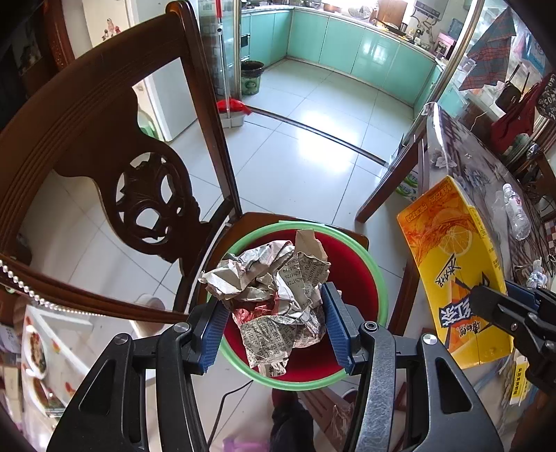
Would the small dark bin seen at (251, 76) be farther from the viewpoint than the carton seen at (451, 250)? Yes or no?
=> yes
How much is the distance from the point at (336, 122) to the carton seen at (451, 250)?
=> around 164 cm
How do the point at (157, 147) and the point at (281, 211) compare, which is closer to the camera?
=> the point at (157, 147)
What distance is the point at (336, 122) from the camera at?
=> around 147 cm
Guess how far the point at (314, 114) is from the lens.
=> around 149 cm
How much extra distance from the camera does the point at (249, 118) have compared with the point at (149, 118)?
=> around 34 cm
